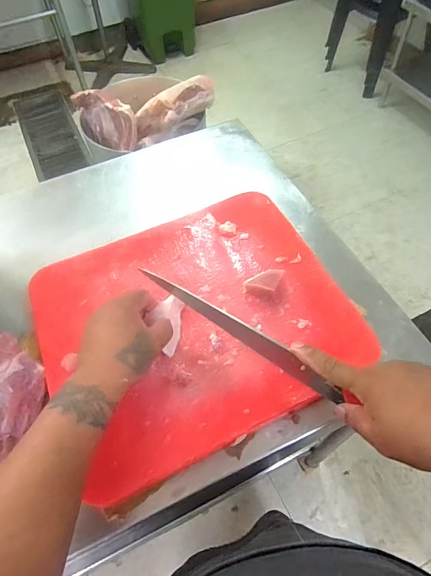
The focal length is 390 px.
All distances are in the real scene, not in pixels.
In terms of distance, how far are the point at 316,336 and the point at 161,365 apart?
197 mm

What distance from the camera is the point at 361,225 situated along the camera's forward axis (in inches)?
63.62

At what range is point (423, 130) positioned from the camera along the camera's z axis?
7.306 ft

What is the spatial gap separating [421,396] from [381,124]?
8.282ft

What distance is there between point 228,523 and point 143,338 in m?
1.06

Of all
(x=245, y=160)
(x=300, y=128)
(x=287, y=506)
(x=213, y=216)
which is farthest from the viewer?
(x=300, y=128)

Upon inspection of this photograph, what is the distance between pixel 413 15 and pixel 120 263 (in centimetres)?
219.9

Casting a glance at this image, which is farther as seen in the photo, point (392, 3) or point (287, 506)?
point (392, 3)

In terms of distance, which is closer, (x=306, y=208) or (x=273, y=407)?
(x=273, y=407)

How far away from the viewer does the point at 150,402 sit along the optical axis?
17.83 inches

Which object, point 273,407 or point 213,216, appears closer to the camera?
point 273,407

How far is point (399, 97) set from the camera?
7.372 ft

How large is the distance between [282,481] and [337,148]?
69.68 inches

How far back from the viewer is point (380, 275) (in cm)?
153.5

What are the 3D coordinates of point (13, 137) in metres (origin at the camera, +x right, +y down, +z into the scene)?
(-1.229, -0.913, 2.350)

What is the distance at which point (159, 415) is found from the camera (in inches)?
17.54

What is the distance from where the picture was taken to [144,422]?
1.447ft

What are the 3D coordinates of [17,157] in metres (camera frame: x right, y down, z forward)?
(-1.167, -0.769, 2.277)

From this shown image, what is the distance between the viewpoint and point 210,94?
1.53 meters

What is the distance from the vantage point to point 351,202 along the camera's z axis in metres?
1.81

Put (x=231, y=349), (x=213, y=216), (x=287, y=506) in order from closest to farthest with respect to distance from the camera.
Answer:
(x=231, y=349) → (x=213, y=216) → (x=287, y=506)

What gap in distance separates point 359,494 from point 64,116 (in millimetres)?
2624

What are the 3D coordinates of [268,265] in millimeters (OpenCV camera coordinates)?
(76, -32, 554)
